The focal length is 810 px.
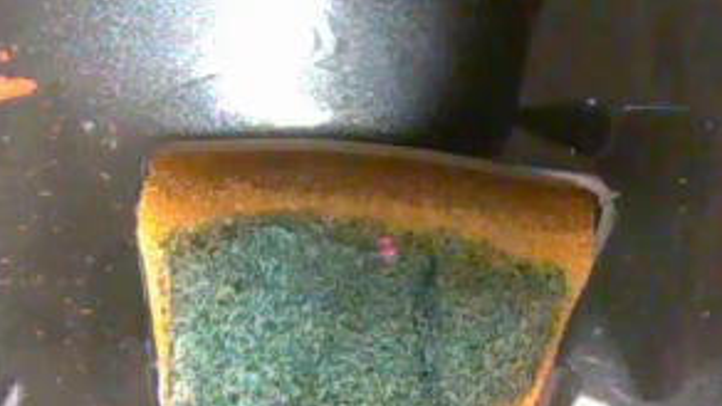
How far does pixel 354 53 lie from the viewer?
10.6 cm

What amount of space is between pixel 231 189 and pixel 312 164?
0.011 meters

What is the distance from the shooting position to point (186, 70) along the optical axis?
0.107 metres

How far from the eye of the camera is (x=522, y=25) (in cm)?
10.4

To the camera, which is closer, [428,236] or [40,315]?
[428,236]

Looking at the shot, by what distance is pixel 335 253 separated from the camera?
9.8 cm

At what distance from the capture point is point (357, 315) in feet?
0.323

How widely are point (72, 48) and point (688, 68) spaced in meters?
0.081

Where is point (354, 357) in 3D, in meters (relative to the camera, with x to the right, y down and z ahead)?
(-0.001, 0.019, 0.099)

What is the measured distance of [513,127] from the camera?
0.108m

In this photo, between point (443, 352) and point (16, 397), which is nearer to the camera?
point (443, 352)

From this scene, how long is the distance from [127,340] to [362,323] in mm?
42

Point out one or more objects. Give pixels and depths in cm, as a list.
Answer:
- black tray (159,3): 10.5 cm

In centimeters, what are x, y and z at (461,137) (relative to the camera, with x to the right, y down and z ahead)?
(1.3, -0.9, 10.8)

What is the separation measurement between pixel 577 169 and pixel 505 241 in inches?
0.71

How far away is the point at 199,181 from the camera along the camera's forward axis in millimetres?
101

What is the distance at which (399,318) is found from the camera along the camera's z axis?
0.098 meters
